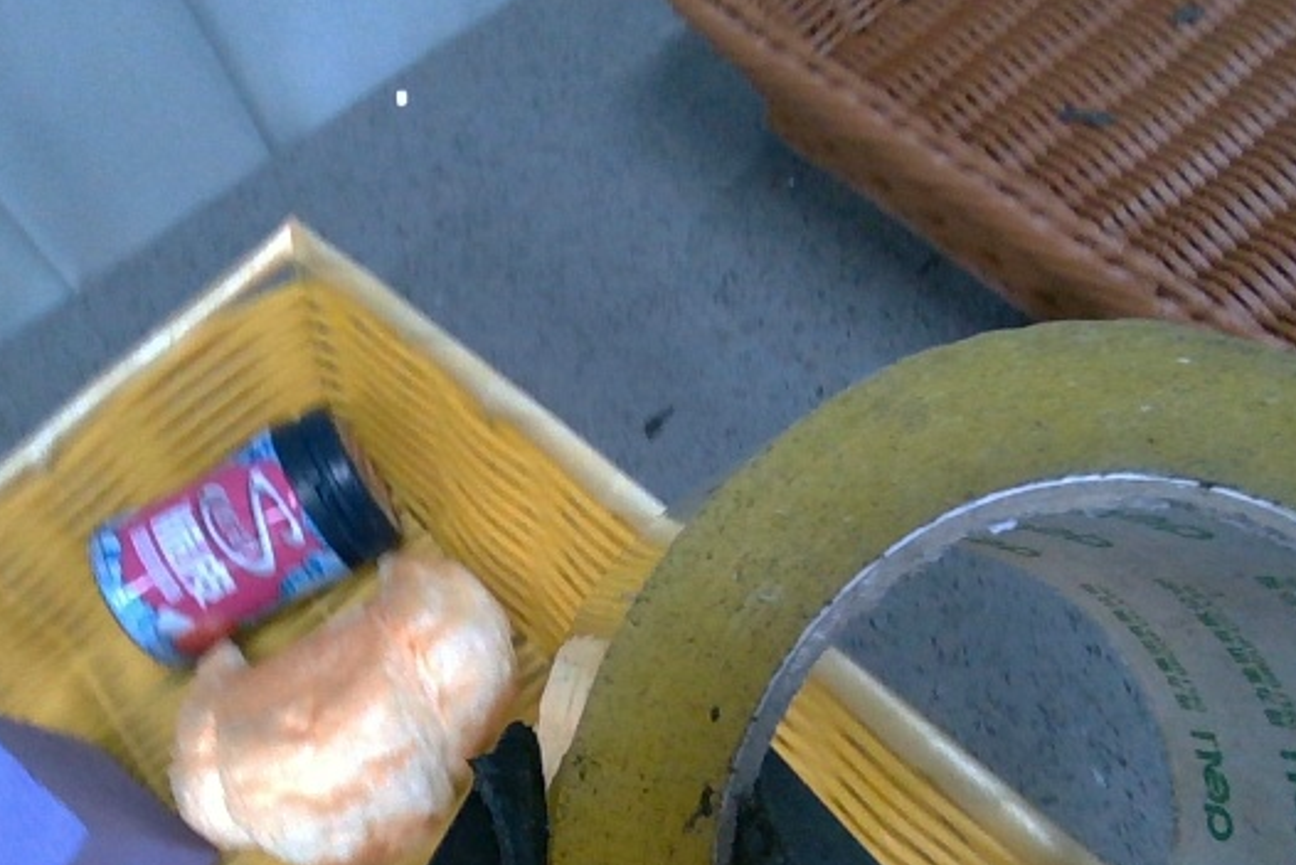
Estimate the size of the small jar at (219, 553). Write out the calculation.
True size ≈ 7.9 cm
Edge pixels: (114, 616), (369, 465)
Size in the image = √((369 - 114)² + (616 - 465)²) = 296 px
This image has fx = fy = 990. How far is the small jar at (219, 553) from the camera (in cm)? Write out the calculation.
Distance from the camera = focal length × true size / size in the image = 990 × 7.9 / 296 = 26.4 cm
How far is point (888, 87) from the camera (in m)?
0.337
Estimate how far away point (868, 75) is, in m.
0.341
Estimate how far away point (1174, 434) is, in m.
0.089
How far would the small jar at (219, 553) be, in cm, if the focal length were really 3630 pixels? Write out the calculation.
Distance from the camera = focal length × true size / size in the image = 3630 × 7.9 / 296 = 96.9 cm
